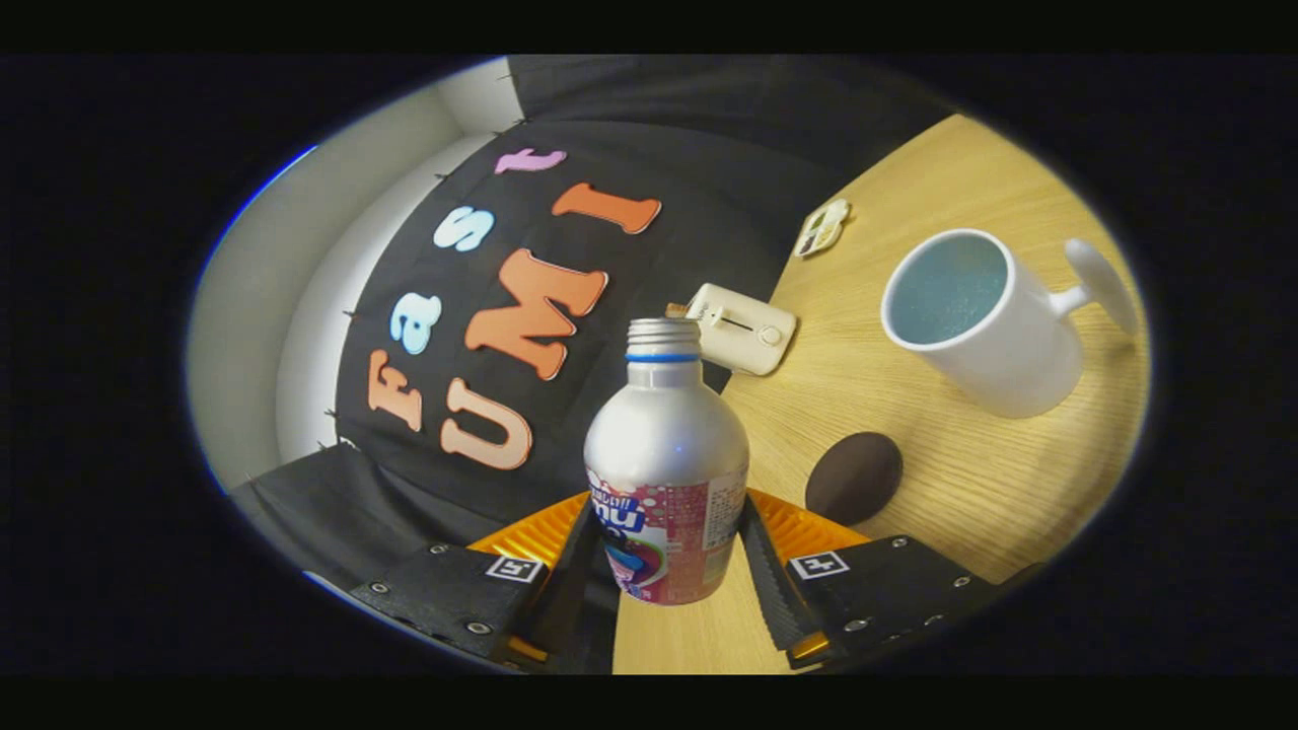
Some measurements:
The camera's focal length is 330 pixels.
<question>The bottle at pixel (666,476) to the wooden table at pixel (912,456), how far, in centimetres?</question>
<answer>~17.6 centimetres</answer>
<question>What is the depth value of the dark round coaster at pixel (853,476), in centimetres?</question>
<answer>~21.1 centimetres</answer>
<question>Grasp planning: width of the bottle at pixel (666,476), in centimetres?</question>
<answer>~5.7 centimetres</answer>
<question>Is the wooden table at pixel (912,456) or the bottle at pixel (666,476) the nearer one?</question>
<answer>the bottle</answer>
